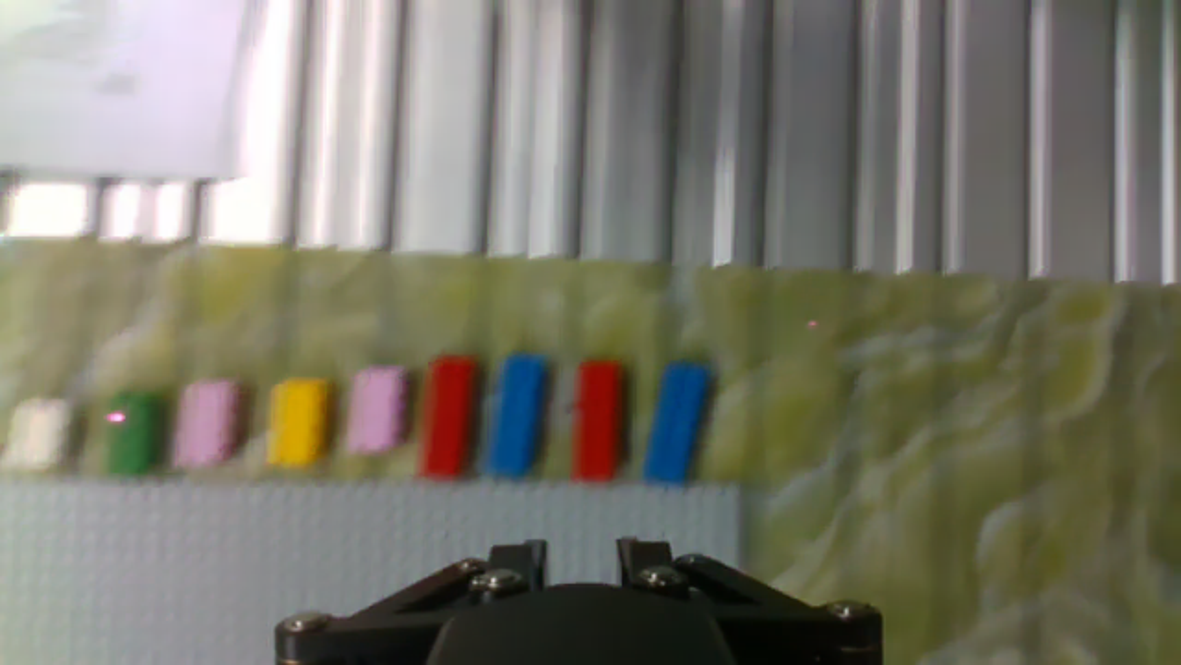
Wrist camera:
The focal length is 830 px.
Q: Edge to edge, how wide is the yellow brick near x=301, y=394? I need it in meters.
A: 0.021 meters
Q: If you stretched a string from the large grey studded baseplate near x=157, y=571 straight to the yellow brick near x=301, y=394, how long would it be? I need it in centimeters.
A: 8.3 centimeters
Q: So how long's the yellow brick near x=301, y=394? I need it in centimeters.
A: 3.3 centimeters
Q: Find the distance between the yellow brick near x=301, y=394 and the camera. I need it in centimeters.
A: 31.7 centimeters
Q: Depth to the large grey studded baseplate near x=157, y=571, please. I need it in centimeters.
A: 31.1 centimeters
